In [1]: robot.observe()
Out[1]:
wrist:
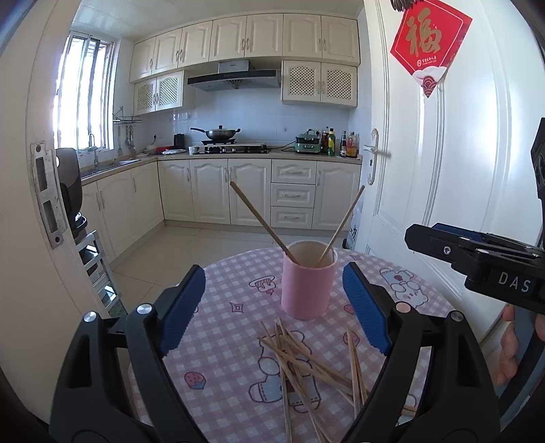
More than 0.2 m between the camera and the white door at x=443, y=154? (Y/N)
Y
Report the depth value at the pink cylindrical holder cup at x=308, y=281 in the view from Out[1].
Approximately 0.27 m.
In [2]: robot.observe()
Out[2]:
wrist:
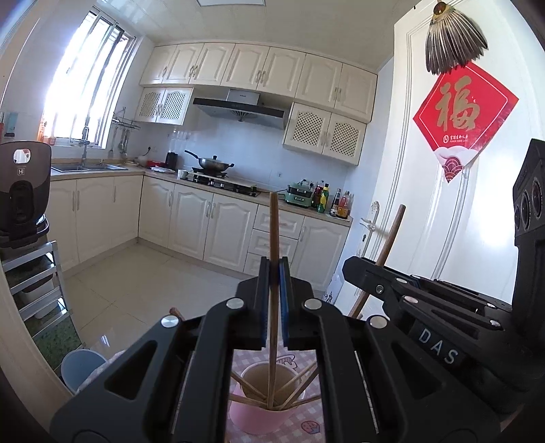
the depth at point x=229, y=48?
Depth: 1.66 m.
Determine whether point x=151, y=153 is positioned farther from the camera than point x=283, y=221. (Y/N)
Y
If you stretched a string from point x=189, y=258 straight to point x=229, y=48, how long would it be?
Close to 2.18 m.
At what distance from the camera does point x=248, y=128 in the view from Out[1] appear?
2.24 m, roughly.
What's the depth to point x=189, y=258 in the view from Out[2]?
Depth: 1.89 m.
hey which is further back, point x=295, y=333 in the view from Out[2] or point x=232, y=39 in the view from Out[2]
Point x=232, y=39 in the view from Out[2] lies farther out.
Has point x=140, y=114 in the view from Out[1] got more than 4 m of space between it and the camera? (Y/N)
N
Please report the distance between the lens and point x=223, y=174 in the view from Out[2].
Maybe 2.10 m.
